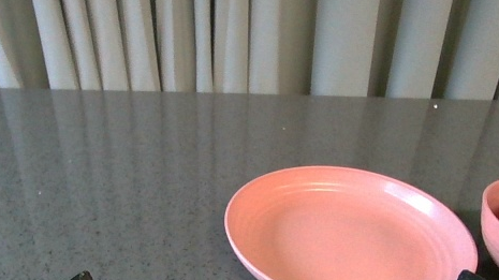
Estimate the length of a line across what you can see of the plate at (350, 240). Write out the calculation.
Real span: about 19.0 cm
Edge pixels: (224, 218), (475, 268)
Span in the image = sqrt((475 - 224)^2 + (268 - 218)^2) = 256 px
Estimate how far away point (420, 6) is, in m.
0.657
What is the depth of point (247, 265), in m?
0.302
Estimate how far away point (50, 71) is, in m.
0.718
